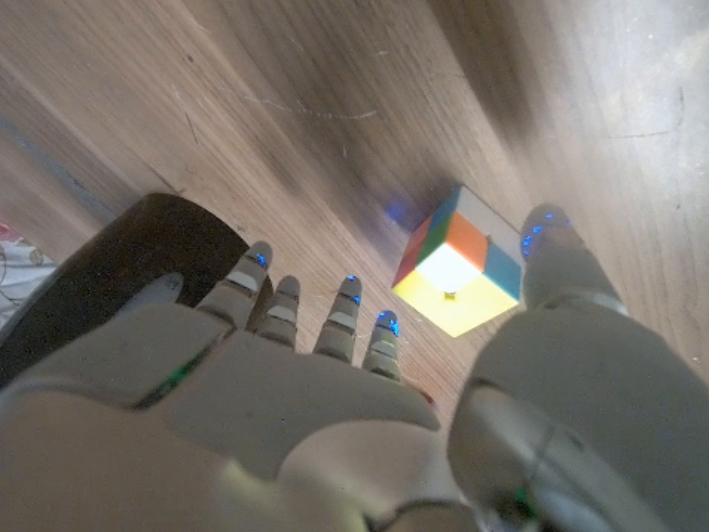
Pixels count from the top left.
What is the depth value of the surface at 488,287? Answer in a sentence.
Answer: It's 6.4 inches away.
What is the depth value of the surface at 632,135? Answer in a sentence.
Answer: It's 5.6 inches away.
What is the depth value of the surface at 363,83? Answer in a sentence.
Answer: It's 6.8 inches away.
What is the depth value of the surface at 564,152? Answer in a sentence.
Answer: It's 6.2 inches away.
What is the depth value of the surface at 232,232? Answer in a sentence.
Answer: It's 11.5 inches away.
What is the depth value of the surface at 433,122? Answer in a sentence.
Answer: It's 6.7 inches away.
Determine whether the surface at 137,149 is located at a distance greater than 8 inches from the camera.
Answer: Yes.
